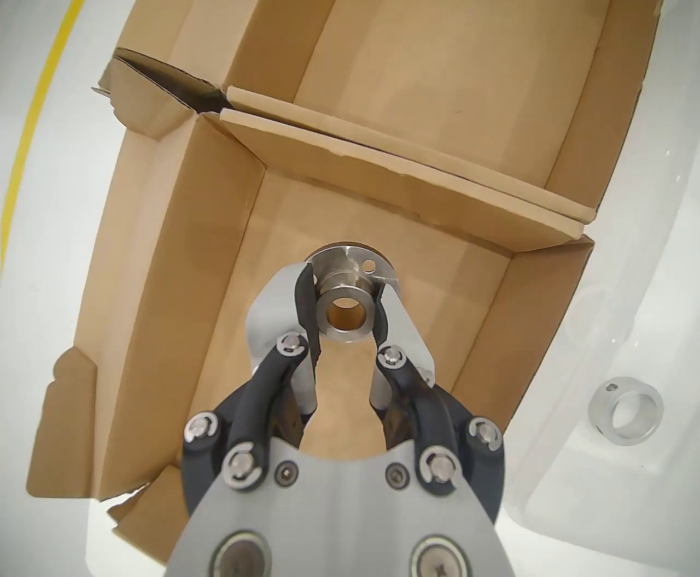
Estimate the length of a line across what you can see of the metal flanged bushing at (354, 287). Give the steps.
Actual size ≈ 4.6 cm
Opposite edges: (347, 242), (363, 336)
Size in the image = √((363 − 347)² + (336 − 242)²) = 95 px
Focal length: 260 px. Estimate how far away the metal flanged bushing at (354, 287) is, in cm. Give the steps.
Distance from the camera = focal length × actual size / size in the image = 260 × 4.6 / 95 = 12.6 cm
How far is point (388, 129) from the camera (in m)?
0.195
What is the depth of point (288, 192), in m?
0.210
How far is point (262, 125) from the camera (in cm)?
14.5
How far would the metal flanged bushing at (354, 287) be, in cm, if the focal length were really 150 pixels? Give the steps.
Distance from the camera = focal length × actual size / size in the image = 150 × 4.6 / 95 = 7.3 cm
